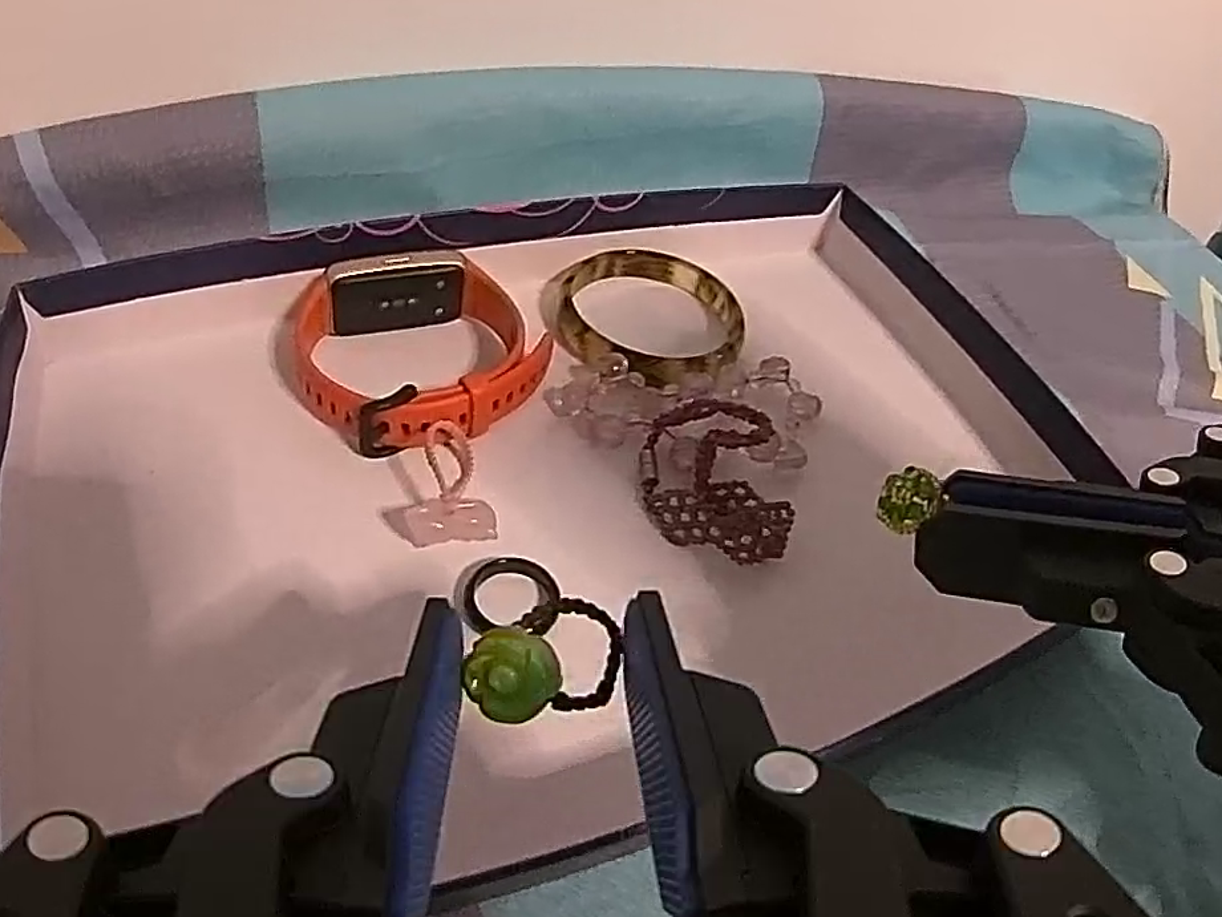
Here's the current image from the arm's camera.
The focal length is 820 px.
- In OpenGL-style texture coordinates with v = 0 at the bottom of the image, which has the smaller v, the orange watch or the green bead charm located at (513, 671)?
1: the orange watch
2: the green bead charm
- 2
- Going from the top of the image toward the bottom, which do you get to later: the green bead charm or the orange watch?
1: the orange watch
2: the green bead charm
- 2
- If an opening were sized for the green bead charm but the orange watch needed to pass through, would it be too wide or too narrow?
1: too wide
2: too narrow
- 2
- If a camera held a short fixed distance away must tile images to capture a whole object, which of the green bead charm or the orange watch would need fewer tiles?
1: the green bead charm
2: the orange watch
- 1
- Sweeping your eyes across from the right edge, would the orange watch be seen before or after the midpoint?
1: after
2: before
- 1
- With view-space z negative in front of the camera, would the green bead charm or the orange watch have a z of greater magnitude? Select the green bead charm or the orange watch.
1: the green bead charm
2: the orange watch
- 2
